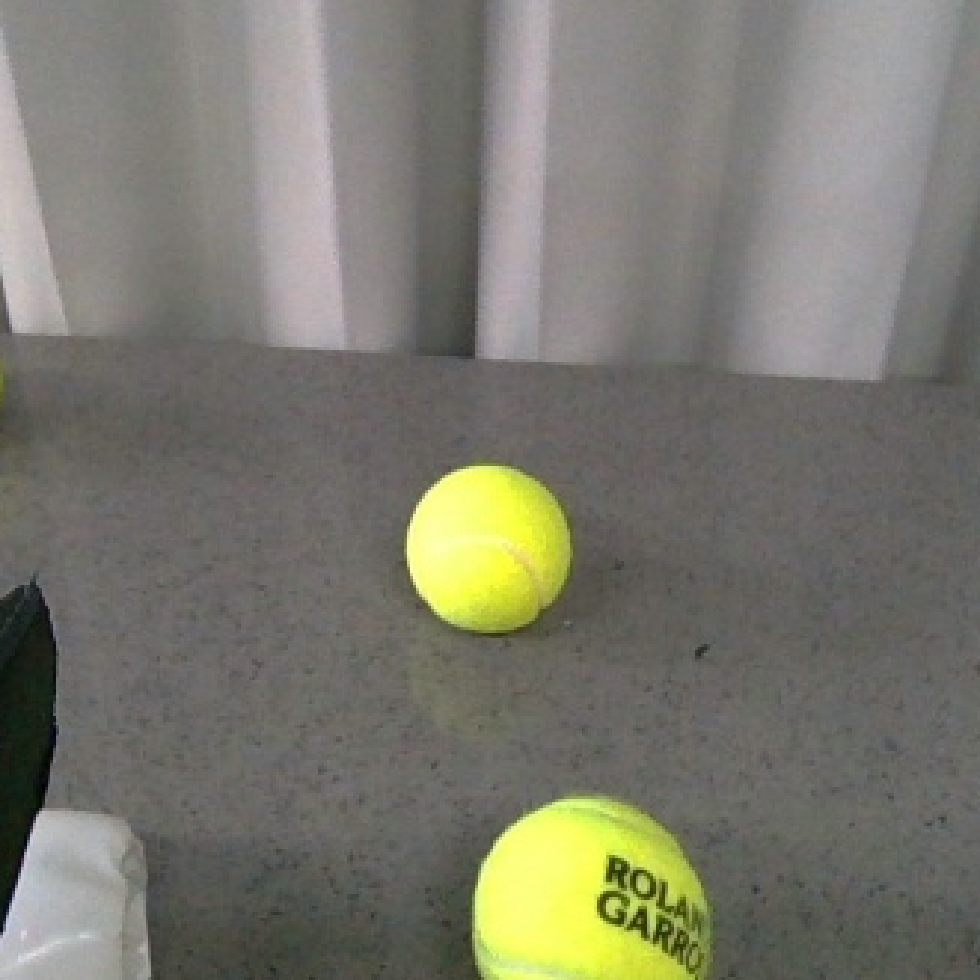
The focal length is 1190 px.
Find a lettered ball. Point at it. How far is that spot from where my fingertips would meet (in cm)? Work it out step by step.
Where the fingertips would meet: at (525, 627), depth ≈ 10.0 cm
Lettered ball: at (586, 922), depth ≈ 31.8 cm
Ahead = object depth - fingertip depth = 31.8 - 10.0 = 21.8 cm
Right of the fingertips ≈ 3.4 cm
Down from the fingertips ≈ 12.9 cm
Straight-line distance = sqrt(ahead^2 + right^2 + down^2) = sqrt(21.8^2 + 3.4^2 + 12.9^2) = 25.6 cm
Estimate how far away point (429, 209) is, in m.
0.68
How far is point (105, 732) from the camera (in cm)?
44.9
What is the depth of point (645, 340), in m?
0.71
